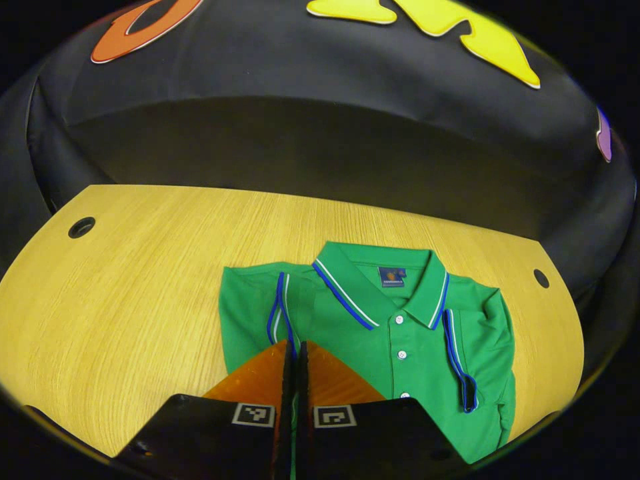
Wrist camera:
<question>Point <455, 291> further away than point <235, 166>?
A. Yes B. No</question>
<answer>B. No</answer>
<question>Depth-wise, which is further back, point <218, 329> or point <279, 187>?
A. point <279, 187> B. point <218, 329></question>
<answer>A. point <279, 187></answer>
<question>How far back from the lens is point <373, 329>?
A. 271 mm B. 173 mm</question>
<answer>B. 173 mm</answer>
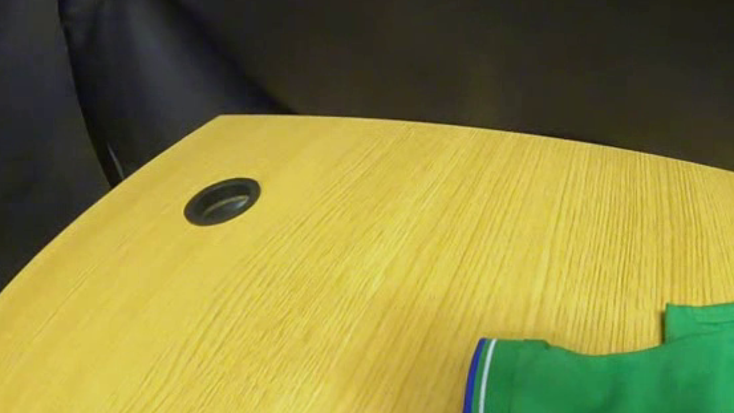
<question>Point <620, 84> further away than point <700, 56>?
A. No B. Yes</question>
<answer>B. Yes</answer>
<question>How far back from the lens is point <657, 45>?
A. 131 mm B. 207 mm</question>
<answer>B. 207 mm</answer>
